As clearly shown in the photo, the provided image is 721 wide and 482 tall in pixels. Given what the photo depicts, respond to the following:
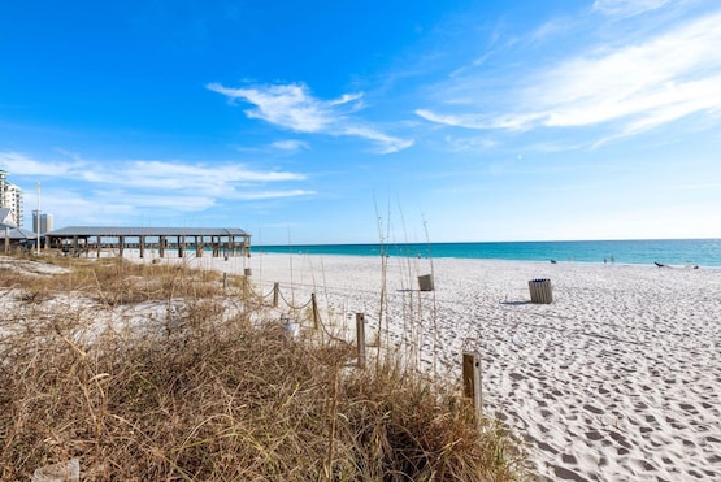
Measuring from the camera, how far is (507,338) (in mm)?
6094

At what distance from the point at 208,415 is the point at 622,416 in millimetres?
3580

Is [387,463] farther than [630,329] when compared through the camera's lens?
No

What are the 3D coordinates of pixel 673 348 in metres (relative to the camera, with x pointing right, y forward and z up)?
(4.71, 5.47, -1.63)

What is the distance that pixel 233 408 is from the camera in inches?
78.4

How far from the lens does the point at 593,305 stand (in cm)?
930

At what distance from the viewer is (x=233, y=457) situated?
5.43 feet

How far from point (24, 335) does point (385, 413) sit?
87.2 inches

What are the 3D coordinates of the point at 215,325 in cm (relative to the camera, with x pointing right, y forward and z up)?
(-120, 298, -70)

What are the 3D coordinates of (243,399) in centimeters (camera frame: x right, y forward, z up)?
(-69, 212, -94)

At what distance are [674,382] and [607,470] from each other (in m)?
2.43

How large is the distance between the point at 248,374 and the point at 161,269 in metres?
8.76

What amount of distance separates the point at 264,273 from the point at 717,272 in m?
24.2

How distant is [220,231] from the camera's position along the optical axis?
33.4 metres

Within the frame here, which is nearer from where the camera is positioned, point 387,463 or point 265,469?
point 265,469

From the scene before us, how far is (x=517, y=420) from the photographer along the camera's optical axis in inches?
128

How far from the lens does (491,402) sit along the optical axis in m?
3.62

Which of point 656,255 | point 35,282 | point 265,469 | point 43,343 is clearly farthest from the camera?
point 656,255

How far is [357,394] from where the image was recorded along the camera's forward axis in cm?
253

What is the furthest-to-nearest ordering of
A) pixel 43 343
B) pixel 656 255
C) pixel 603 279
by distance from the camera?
pixel 656 255
pixel 603 279
pixel 43 343

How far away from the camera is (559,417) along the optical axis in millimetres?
3306

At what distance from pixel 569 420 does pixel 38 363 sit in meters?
3.95

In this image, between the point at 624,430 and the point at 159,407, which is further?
the point at 624,430
